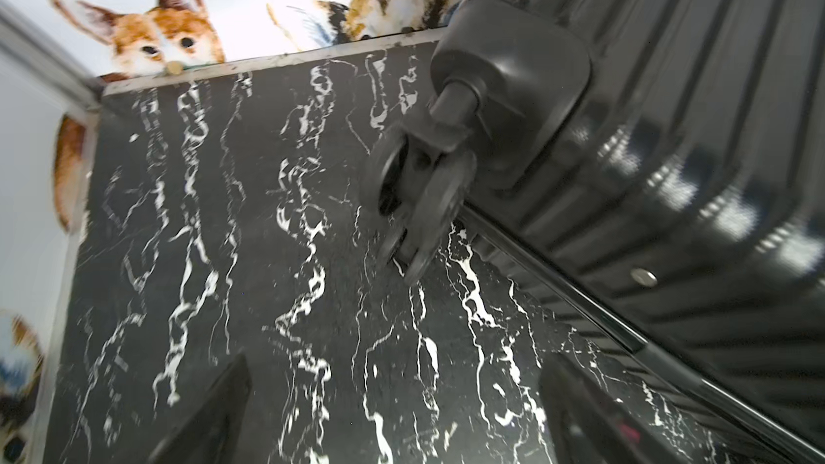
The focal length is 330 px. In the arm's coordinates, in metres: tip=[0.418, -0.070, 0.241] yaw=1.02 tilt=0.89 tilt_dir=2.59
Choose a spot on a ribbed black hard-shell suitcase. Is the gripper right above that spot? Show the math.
Ribbed black hard-shell suitcase: pixel (701, 75)
Spot straight below the gripper: (400, 354)
Error right in the image: about 0.124 m
Error up in the image: about 0.100 m
Image right, in the arm's axes = (cos(yaw), sin(yaw)) = (cos(1.02), sin(1.02)) = (0.523, 0.852)
Image up, in the arm's axes = (-sin(yaw), cos(yaw)) = (-0.852, 0.523)
Move = error right * image right + error up * image up = 0.124 * (0.523, 0.852) + 0.100 * (-0.852, 0.523) = (-0.020, 0.158) m
Goal = tip + move = (0.418, -0.070) + (-0.020, 0.158) = (0.398, 0.088) m
Length of the move = sqrt((-0.020)^2 + 0.158^2) = 0.159 m
Lined up (within 0.02 m)? 0.159 >= 0.02, so no
